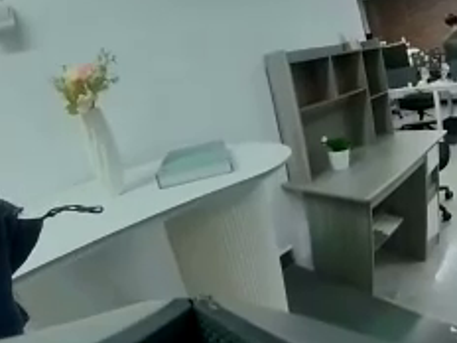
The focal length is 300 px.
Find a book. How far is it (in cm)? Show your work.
Location: (209, 158)
Edges: (158, 172), (231, 154)
Size in the image = √((231 − 158)² + (172 − 154)²) = 75 px
True size ≈ 16.6 cm
Distance from the camera = focal length × true size / size in the image = 300 × 16.6 / 75 = 66.4 cm
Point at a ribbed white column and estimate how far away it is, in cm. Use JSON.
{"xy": [221, 243], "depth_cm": 66.6}
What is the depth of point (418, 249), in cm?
148.3
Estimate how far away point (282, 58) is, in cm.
120.3
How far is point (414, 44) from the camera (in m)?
4.574
